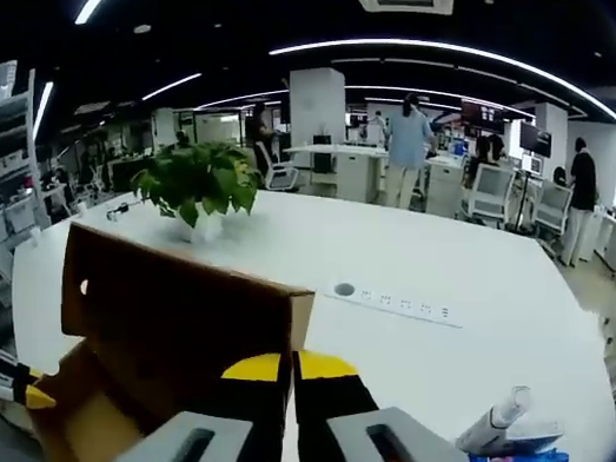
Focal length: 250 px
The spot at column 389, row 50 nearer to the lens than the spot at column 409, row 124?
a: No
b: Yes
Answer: a
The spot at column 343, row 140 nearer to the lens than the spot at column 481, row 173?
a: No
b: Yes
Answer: a
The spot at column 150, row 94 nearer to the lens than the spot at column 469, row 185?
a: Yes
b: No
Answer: b
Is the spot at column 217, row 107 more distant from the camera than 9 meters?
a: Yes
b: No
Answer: b
